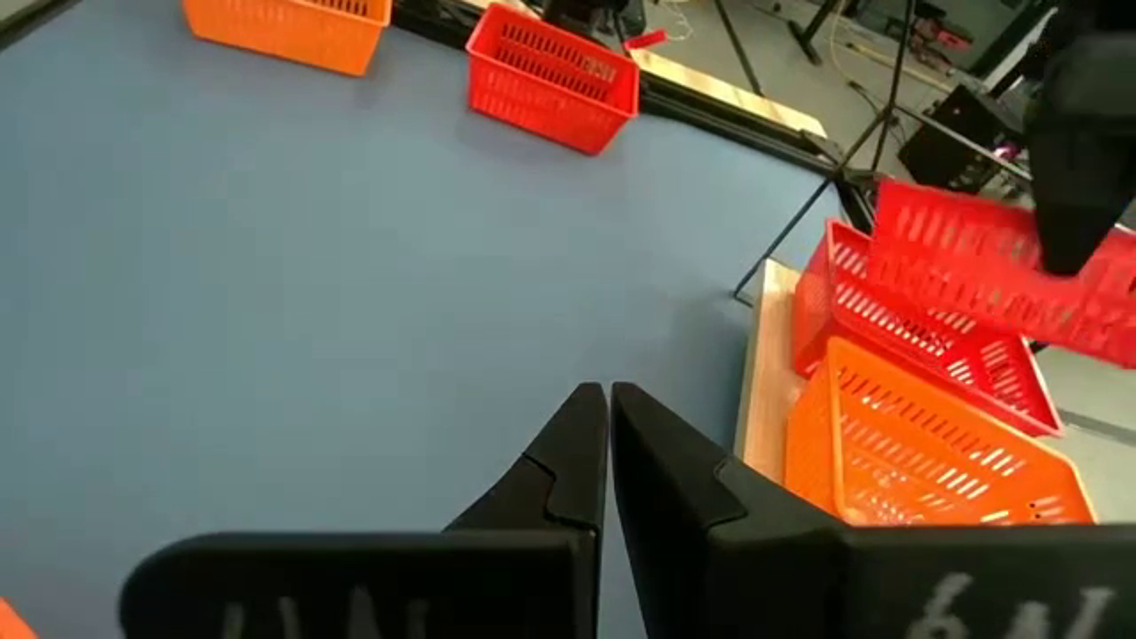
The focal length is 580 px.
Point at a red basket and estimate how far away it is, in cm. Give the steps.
Location: (570, 98)
Edge pixels: (467, 48), (631, 116)
Size in pixels = sqrt((631 - 467)^2 + (116 - 48)^2) = 178 px
Physical size ≈ 14.4 cm
Depth = focal length * physical size / size in pixels = 580 * 14.4 / 178 = 46.9 cm
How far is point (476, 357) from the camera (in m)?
0.35
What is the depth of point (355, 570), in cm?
3.5
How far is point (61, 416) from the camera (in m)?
0.25
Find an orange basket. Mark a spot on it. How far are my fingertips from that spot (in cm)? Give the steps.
Where the fingertips would meet: pixel (622, 415), depth ≈ 10.9 cm
Orange basket: pixel (322, 32), depth ≈ 44.2 cm
Forward = object depth - fingertip depth = 44.2 - 10.9 = 33.3 cm
Right of the fingertips ≈ -19.7 cm
Down from the fingertips ≈ -23.6 cm
Total distance = sqrt(forward^2 + right^2 + down^2) = sqrt(33.3^2 + (-19.7)^2 + (-23.6)^2) = 45.3 cm
